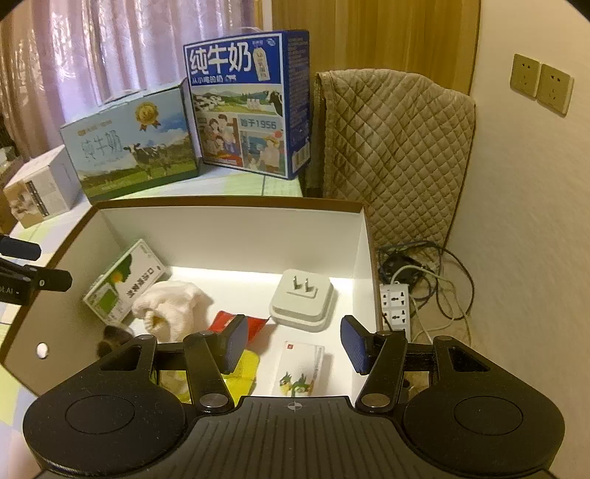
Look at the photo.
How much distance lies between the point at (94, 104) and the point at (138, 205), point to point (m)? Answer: Best guess: 1.443 meters.
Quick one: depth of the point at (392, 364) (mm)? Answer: Around 72 millimeters.
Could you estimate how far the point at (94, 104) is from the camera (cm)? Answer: Around 107.1 centimeters.
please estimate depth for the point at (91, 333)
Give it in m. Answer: I'd estimate 0.284 meters.
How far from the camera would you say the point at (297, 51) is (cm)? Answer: I'd say 36.5 centimeters.
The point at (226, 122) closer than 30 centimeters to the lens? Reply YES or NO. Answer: NO.
